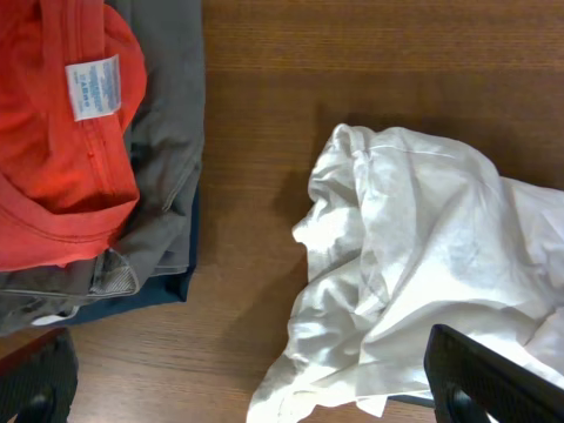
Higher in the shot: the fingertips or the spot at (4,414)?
The fingertips are higher in the shot.
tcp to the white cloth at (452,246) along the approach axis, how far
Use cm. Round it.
That'd be 15 cm.
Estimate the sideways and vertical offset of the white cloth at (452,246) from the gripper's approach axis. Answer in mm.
Move the gripper 136 mm right and 62 mm down.
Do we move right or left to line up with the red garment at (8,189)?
Left, I think.
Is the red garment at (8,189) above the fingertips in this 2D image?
Yes.
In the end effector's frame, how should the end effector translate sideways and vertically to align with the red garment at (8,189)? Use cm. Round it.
The sideways and vertical offset from the gripper's axis to the red garment at (8,189) is 16 cm left and 2 cm down.
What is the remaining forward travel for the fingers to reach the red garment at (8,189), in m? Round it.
Looks like 0.15 m.
